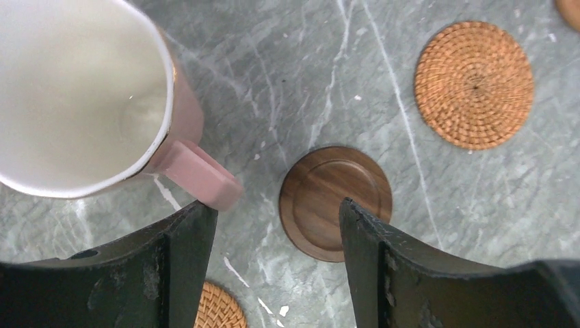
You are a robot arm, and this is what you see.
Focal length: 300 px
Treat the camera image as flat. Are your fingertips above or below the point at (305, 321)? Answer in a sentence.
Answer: The fingertips appear above the point at (305, 321) in the camera image.
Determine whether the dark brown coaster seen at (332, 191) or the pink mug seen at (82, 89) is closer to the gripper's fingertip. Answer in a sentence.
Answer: Between the pink mug seen at (82, 89) and the dark brown coaster seen at (332, 191), the end-of-arm tool is nearest to the dark brown coaster.
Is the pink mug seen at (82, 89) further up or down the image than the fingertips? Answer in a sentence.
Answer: The pink mug seen at (82, 89) is further up in the image.
